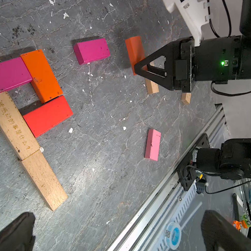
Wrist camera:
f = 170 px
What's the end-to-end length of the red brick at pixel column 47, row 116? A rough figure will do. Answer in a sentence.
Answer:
The longest side of the red brick at pixel column 47, row 116 is approximately 57 mm.
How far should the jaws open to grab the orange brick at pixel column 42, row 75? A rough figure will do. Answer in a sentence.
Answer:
Measured across, the orange brick at pixel column 42, row 75 comes to 27 mm.
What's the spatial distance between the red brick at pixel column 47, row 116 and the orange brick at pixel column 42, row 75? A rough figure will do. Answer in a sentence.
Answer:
The distance from the red brick at pixel column 47, row 116 to the orange brick at pixel column 42, row 75 is 49 mm.
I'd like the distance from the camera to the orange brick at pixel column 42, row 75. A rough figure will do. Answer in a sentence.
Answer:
The z-distance from the camera to the orange brick at pixel column 42, row 75 is 223 mm.
